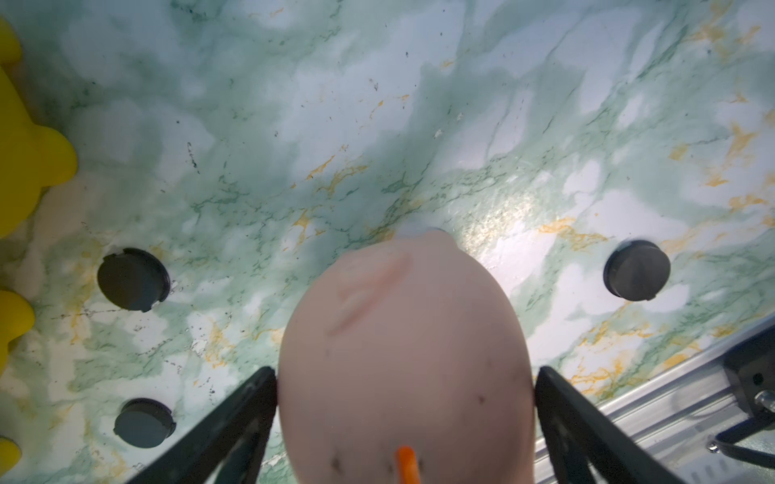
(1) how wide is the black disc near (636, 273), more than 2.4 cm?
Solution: yes
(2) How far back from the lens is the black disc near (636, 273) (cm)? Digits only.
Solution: 15.9
